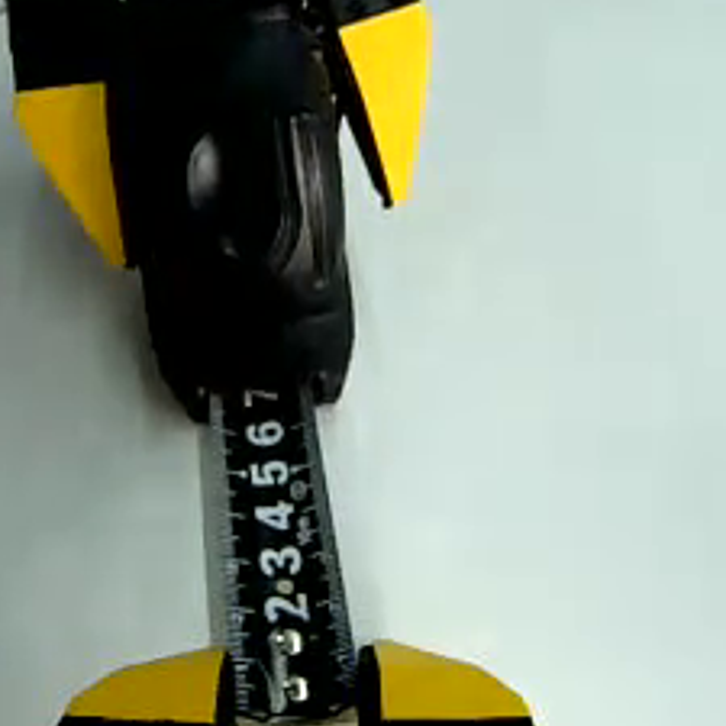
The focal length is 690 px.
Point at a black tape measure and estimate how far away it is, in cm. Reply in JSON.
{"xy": [279, 569], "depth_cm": 12.6}
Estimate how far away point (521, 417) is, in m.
0.164
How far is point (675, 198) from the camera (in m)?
0.213
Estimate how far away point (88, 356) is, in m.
0.185
